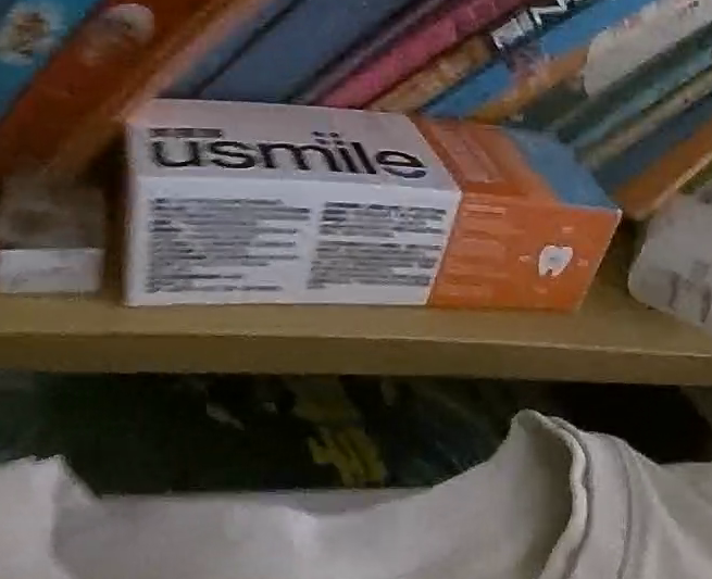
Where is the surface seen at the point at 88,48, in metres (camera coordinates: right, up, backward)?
(-0.082, 0.078, -0.238)

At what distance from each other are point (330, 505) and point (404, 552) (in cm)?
2.4

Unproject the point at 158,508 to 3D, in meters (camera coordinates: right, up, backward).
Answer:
(-0.052, -0.056, -0.201)

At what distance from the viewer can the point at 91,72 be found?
241 mm

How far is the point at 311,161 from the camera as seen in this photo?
235mm

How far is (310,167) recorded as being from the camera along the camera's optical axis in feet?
0.760

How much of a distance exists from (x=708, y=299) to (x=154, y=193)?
0.198 meters

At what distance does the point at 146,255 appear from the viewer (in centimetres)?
22.1

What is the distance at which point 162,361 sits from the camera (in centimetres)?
23.0

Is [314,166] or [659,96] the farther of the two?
[659,96]

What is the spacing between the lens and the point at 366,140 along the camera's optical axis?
9.95 inches

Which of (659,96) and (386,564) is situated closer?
(386,564)

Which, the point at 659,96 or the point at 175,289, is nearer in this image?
the point at 175,289

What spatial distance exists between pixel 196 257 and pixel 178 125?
0.147 feet

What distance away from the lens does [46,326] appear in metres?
0.215

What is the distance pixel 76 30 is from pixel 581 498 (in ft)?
0.694

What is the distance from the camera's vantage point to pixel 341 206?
0.231 metres

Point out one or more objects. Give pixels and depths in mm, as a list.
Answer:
- wooden shelf [273,348]: 237 mm
